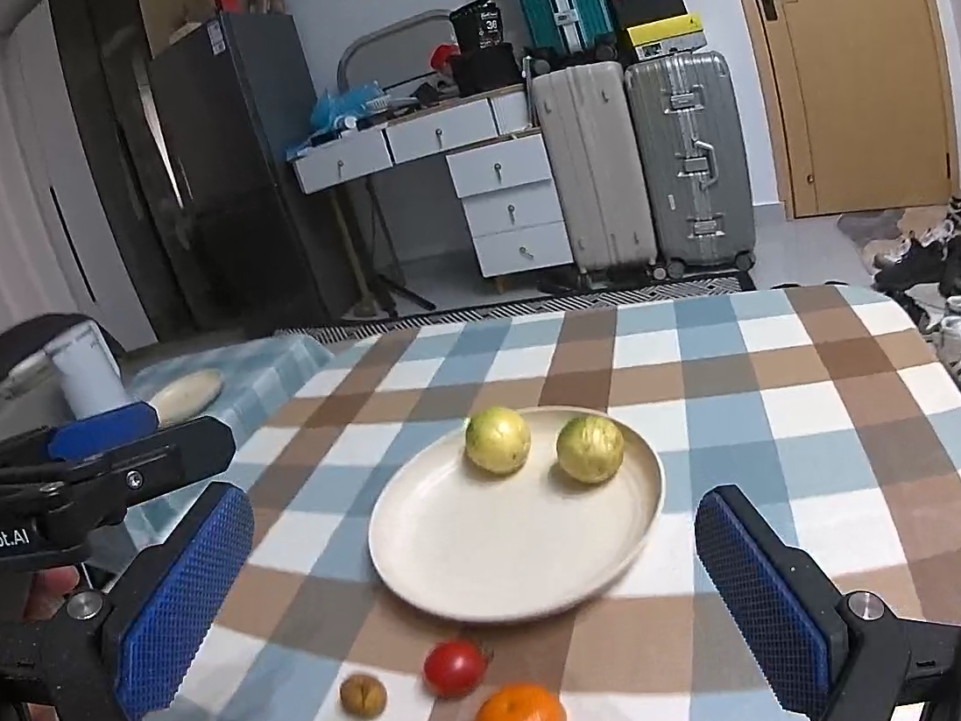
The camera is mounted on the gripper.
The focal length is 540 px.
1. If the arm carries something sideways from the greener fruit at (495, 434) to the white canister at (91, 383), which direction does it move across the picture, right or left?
left
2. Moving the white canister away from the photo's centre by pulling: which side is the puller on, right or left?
left
